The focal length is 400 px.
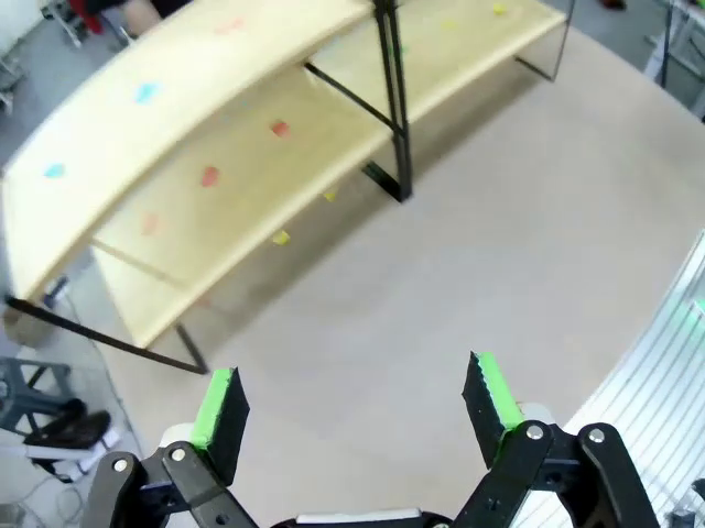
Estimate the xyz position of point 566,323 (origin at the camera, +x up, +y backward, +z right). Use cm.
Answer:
(-7.5, -50.2, 29.9)

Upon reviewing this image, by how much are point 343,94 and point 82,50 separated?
3.855 m

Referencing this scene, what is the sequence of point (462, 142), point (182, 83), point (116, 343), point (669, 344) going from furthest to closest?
point (462, 142)
point (669, 344)
point (116, 343)
point (182, 83)

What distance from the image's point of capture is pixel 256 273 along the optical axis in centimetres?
60.2

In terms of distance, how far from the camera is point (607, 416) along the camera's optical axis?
1.445 ft

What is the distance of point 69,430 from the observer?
4.341 ft

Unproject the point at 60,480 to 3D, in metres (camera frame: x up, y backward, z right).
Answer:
(-1.012, -1.346, -1.411)

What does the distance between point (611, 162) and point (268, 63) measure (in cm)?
59.6

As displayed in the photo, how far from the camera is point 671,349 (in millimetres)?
453

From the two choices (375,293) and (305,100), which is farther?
(375,293)

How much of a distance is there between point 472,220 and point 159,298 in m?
0.445

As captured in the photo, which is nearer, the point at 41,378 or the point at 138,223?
the point at 138,223

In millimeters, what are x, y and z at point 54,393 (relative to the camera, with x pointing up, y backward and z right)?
(-564, -1400, -1368)

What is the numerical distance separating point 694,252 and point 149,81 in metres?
0.795

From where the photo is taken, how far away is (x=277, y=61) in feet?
0.904

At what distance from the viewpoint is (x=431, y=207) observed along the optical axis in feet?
1.950

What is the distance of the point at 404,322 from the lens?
541mm

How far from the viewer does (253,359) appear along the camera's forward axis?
555 mm

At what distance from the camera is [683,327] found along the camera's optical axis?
0.458 metres

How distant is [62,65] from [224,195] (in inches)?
155.28

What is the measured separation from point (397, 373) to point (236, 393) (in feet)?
1.365

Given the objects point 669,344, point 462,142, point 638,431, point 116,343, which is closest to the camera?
point 116,343
